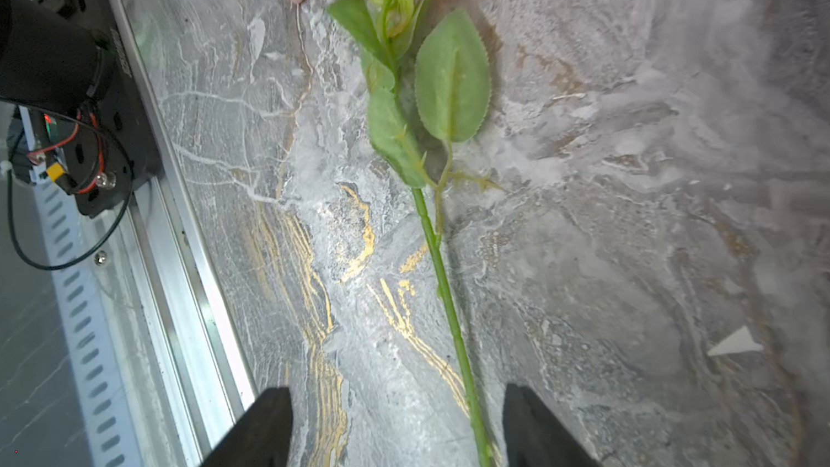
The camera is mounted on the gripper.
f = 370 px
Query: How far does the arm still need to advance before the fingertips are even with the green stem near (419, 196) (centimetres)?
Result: 10.2 centimetres
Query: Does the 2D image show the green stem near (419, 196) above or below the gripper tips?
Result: above
